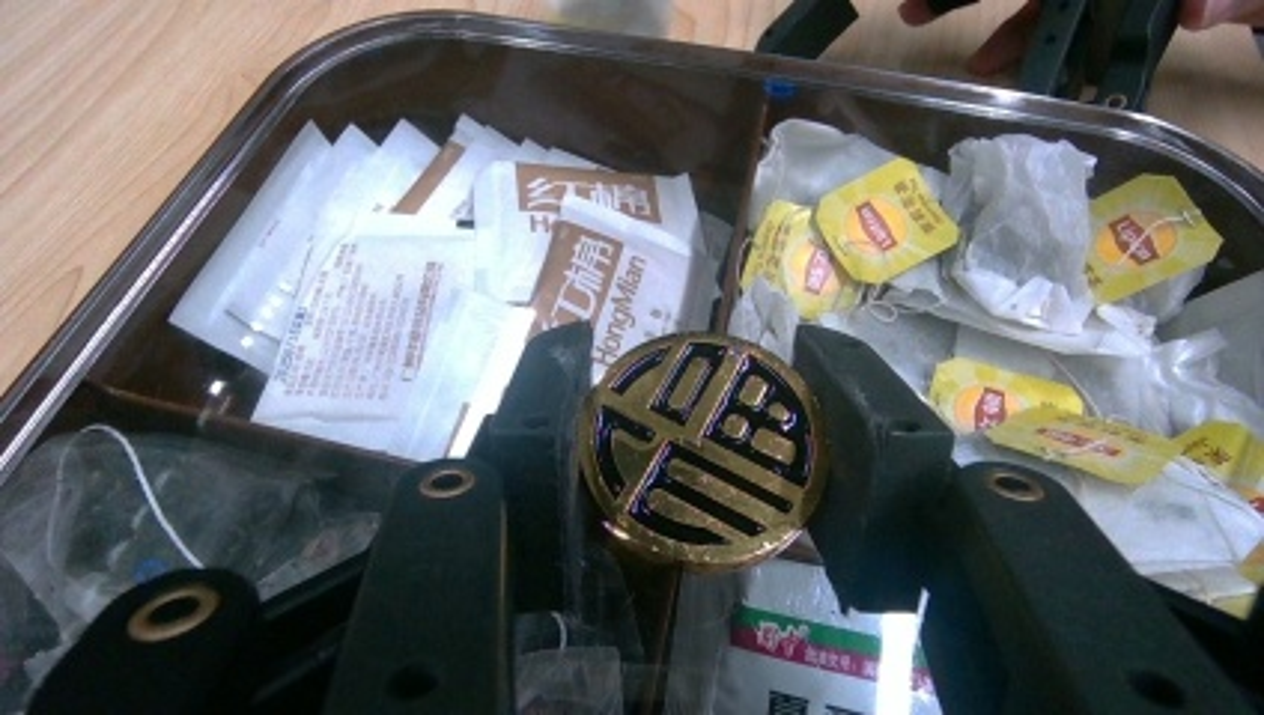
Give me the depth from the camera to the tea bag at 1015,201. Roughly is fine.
15 centimetres

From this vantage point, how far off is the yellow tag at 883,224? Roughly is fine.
17 centimetres

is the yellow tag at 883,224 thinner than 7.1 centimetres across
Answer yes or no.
Yes

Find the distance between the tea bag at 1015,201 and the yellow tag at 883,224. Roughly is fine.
3 centimetres

